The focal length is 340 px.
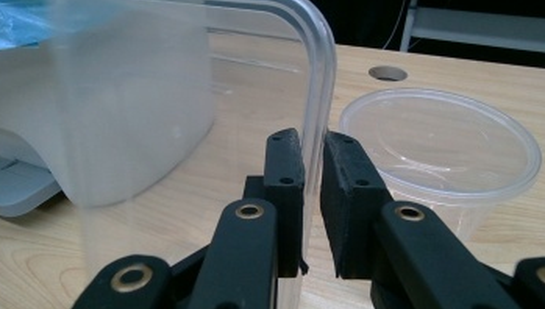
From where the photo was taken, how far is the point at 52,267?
0.730 feet

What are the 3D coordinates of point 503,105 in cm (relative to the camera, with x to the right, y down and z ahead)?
(25.7, -5.5, 36.6)

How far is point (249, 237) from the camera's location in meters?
0.065

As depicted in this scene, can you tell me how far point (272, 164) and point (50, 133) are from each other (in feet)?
0.610

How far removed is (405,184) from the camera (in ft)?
0.577

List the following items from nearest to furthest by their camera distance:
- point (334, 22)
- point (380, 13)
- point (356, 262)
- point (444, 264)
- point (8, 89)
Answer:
point (444, 264), point (356, 262), point (8, 89), point (380, 13), point (334, 22)

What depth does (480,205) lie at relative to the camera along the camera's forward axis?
17.1cm

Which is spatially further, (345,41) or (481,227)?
(345,41)

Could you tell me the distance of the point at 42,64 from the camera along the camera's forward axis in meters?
0.185

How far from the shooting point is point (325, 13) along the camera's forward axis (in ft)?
6.813

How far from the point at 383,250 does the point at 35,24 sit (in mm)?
185

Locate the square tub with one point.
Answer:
(186, 102)

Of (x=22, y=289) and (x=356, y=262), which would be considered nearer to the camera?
(x=356, y=262)

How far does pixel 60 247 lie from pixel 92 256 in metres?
0.031

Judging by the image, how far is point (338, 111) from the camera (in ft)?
1.197

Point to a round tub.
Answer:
[452,149]

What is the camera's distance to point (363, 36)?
6.585 ft

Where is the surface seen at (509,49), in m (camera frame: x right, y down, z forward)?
(1.227, -0.546, 1.697)

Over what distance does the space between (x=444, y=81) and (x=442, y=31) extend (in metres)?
1.460
